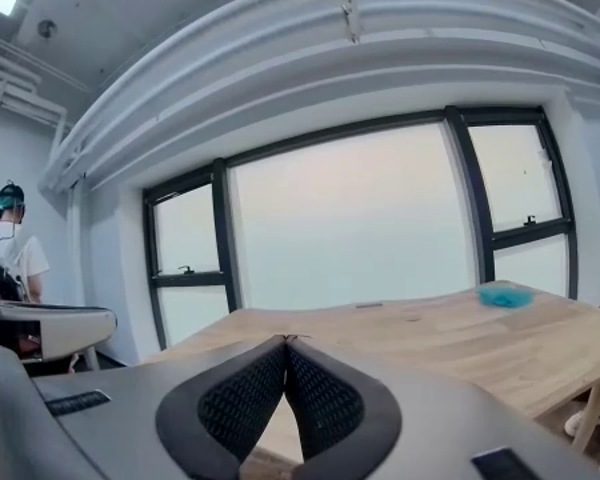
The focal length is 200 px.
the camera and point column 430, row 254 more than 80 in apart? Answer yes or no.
No
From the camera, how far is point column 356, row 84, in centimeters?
I'd say 85.0 cm.
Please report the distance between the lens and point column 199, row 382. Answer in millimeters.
Around 61 mm.
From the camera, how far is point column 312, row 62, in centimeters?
83.3 cm from the camera.
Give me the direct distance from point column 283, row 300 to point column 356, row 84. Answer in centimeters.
My estimate is 133.5 cm.
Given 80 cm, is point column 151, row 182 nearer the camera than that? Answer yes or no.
No
